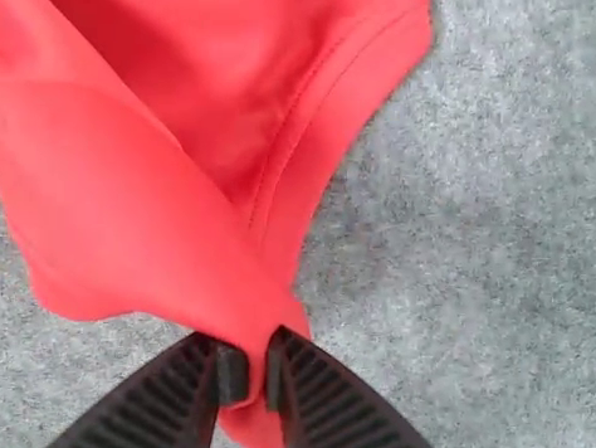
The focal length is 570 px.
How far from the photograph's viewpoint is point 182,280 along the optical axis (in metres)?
0.132

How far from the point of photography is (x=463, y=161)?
0.231m

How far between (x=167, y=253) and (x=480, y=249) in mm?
154

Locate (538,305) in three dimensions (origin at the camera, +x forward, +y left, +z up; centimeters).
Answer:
(25.3, -10.7, -3.6)

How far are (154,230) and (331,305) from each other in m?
0.124

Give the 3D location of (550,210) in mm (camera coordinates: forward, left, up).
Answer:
(240, -106, 5)

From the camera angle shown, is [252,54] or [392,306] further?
[392,306]

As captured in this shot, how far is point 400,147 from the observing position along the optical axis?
8.92 inches

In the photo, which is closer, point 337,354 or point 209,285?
point 209,285

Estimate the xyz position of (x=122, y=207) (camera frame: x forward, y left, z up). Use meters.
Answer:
(0.135, 0.042, 0.004)

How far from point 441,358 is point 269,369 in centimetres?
15.5

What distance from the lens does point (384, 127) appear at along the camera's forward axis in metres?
0.224

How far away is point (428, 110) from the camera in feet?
0.732

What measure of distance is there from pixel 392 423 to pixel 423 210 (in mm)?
149

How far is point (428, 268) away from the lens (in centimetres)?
24.3

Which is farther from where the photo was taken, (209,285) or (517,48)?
(517,48)

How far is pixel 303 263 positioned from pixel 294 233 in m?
0.022

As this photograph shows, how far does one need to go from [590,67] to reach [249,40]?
0.439 feet

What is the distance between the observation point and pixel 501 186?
0.772 ft

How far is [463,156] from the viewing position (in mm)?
230

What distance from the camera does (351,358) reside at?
0.252 metres

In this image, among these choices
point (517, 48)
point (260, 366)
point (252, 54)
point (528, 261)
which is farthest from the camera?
point (528, 261)

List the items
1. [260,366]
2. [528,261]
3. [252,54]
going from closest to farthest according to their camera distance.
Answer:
[260,366], [252,54], [528,261]
